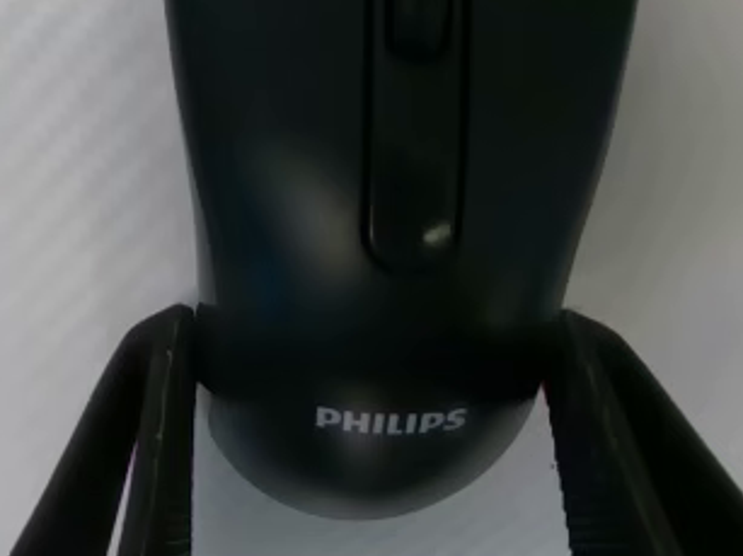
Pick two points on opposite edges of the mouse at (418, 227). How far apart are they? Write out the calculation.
Physical span ≈ 5.1 cm
Edge pixels: (194, 227), (582, 227)
Apparent span = 582 − 194 = 388 px
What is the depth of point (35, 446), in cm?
14.4
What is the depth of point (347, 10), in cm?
8.5
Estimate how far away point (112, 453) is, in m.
0.100
